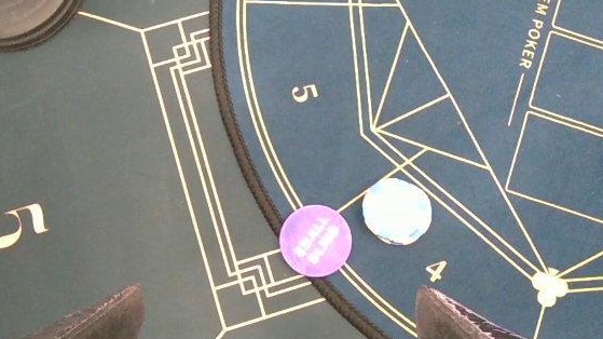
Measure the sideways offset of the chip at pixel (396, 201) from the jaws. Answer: 6.8 cm right
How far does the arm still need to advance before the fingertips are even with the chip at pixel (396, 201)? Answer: Approx. 12.9 cm
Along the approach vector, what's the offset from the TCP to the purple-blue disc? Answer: Approx. 11.2 cm
